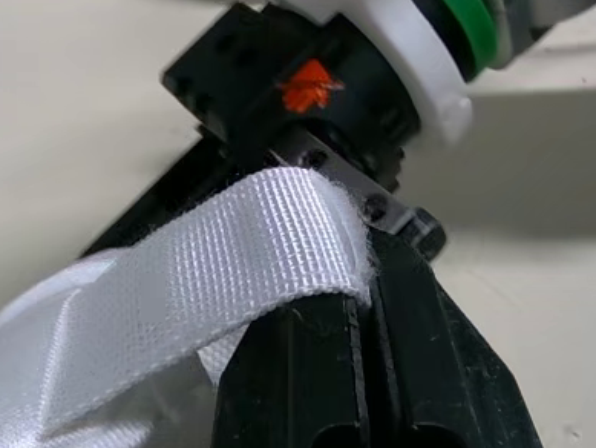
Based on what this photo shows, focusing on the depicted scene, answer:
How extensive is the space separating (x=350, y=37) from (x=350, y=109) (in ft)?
0.053

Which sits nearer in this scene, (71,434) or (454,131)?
(71,434)

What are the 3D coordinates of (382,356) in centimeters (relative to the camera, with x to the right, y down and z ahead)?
(0.9, 1.4, 6.7)

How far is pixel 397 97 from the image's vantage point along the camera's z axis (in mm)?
138

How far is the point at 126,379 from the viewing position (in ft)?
0.258

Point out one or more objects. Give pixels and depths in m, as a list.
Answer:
- strap [181,293]: 0.079 m

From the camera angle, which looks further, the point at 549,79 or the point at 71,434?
the point at 549,79

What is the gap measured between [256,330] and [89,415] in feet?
0.122

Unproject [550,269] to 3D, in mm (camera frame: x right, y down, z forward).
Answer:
(79, 14, 189)

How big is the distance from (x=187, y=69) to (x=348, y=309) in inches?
3.77

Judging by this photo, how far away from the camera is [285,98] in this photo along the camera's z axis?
0.433 feet

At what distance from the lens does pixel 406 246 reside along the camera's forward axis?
8.3cm

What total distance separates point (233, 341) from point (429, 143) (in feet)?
0.303

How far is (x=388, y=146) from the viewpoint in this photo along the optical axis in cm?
14.2

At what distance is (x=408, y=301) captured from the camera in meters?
0.072

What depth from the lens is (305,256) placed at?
0.241ft

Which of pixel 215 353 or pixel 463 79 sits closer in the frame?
pixel 215 353

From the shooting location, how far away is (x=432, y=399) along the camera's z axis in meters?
0.061
